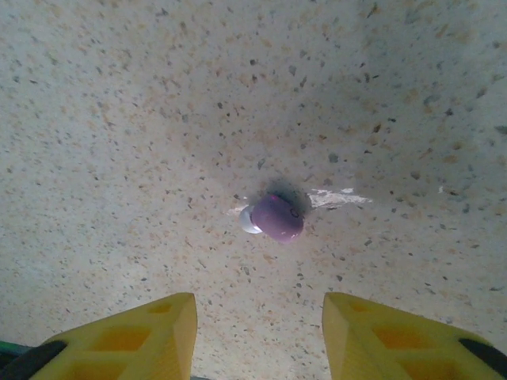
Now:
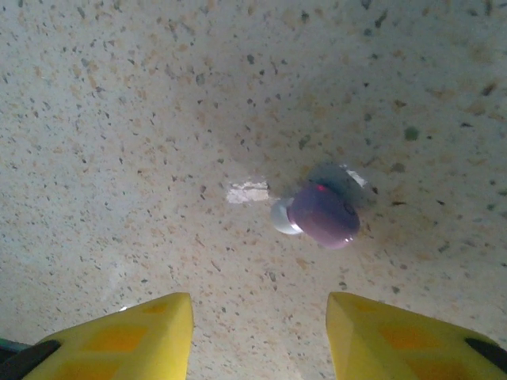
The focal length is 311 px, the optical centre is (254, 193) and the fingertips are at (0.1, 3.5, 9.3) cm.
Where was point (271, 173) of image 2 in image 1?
[239, 187]
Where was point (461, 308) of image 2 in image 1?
[387, 290]
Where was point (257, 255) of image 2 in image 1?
[233, 253]
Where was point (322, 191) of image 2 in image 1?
[276, 200]
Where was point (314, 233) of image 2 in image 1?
[272, 233]
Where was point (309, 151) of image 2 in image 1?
[265, 170]
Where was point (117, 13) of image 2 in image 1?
[125, 72]
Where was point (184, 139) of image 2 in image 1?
[174, 161]
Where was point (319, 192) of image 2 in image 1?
[273, 201]
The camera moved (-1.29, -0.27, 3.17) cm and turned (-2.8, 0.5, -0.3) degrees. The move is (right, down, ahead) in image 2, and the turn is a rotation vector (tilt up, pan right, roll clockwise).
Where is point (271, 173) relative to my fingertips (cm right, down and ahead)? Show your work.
Match in image 1: (239, 187)
Lens distortion: small
With the camera's turn undone = (239, 187) rotated by (2.8, -0.5, 0.3) degrees = (236, 172)
Shift in x = 236 - 271 = -35 px
Pixels from centre = 236 - 254 = -18 px
Depth = (focal length × move right - pixels from centre × move ahead) / shift = (311 × (-1.29) - (-18) × 3.17) / (-35) = (-401.19 - (-57.06)) / (-35) = -344.13 / (-35) = 9.8 cm
Right of the camera = (x - centre x) × depth / focal length = (271 - 254) × 9.8 / 311 = 0.5 cm
Down from the camera = (y - centre y) × depth / focal length = (173 - 193) × 9.8 / 311 = -0.6 cm
Offset = (right, down, depth) - fingertips = (0.5, -0.6, 9.8) - (0.1, 3.5, 9.3) = (0.4, -4.1, 0.5) cm
Between the fingers? no
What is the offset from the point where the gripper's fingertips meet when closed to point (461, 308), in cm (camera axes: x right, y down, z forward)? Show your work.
Match in image 1: (387, 290)
Lens distortion: small
With the camera's turn undone = (387, 290) rotated by (2.8, -0.5, 0.3) degrees = (382, 274)
Shift in x = 382 - 461 = -79 px
Pixels from centre = 382 - 254 = 128 px
Depth = (focal length × move right - pixels from centre × move ahead) / shift = (311 × (-1.29) - 128 × 3.17) / (-79) = (-401.19 - 405.76) / (-79) = -806.95 / (-79) = 10.2 cm
Right of the camera = (x - centre x) × depth / focal length = (461 - 254) × 10.2 / 311 = 6.8 cm
Down from the camera = (y - centre y) × depth / focal length = (308 - 193) × 10.2 / 311 = 3.8 cm
Offset = (right, down, depth) - fingertips = (6.8, 3.8, 10.2) - (0.1, 3.5, 9.3) = (6.7, 0.3, 0.9) cm
Between the fingers? no
